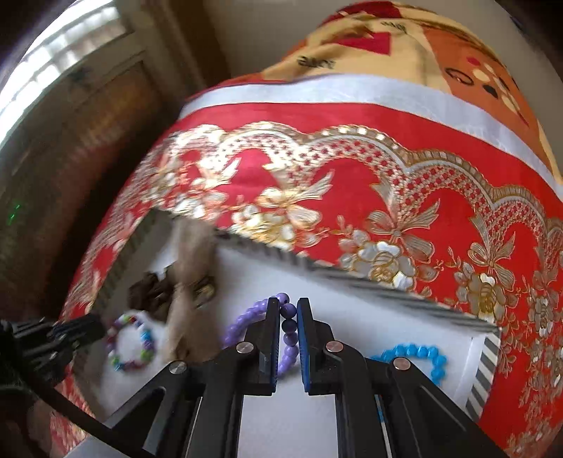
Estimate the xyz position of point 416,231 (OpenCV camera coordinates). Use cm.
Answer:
(11.8, -1.6, 16.6)

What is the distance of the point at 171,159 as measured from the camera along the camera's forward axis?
28.3cm

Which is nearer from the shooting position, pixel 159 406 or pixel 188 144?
pixel 159 406

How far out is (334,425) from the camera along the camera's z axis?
0.11 meters

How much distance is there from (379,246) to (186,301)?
0.16 metres

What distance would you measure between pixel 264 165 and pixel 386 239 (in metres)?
0.14

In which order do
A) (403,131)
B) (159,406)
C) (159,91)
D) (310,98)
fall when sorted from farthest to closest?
(159,91)
(310,98)
(403,131)
(159,406)

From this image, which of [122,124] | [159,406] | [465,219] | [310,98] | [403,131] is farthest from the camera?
[122,124]

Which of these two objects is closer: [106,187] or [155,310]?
[155,310]

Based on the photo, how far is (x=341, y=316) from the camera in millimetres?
146

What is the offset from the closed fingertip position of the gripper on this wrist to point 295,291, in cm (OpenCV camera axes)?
(0.8, -0.5, 3.3)

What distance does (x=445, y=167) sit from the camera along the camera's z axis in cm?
15.7

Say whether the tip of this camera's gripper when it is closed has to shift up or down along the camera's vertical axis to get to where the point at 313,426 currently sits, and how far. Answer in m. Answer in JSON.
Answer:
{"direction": "down", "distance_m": 0.085}

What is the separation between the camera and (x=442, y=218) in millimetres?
159

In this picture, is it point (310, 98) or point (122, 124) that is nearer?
point (310, 98)

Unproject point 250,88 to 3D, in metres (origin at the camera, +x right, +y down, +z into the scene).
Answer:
(-0.047, -0.231, 0.246)

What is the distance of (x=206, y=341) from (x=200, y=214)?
0.479 ft

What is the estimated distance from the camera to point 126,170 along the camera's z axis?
1.316ft

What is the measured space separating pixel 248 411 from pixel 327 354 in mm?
107

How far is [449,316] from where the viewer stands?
0.11 meters

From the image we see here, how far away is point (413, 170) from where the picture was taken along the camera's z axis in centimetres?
16.7

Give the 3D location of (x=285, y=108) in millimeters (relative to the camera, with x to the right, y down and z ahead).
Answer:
(3, -172, 224)

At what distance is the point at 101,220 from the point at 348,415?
0.56m

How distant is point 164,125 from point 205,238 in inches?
20.01

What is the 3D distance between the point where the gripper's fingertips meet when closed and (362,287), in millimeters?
52

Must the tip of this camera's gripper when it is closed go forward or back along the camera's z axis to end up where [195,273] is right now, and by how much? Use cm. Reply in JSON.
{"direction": "forward", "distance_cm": 2.8}

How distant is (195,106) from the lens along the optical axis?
290 mm
